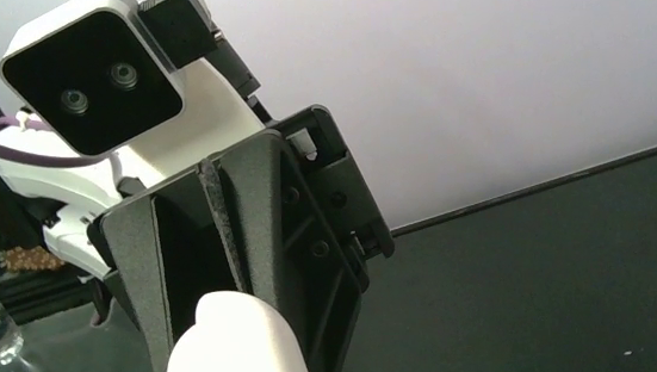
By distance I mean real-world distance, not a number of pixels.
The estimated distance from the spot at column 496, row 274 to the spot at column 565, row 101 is 12.0 in.
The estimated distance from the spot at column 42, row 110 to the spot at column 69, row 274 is 31.8 in.
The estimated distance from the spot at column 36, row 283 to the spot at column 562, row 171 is 35.0 in.
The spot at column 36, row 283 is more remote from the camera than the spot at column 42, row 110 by 28.1 in.
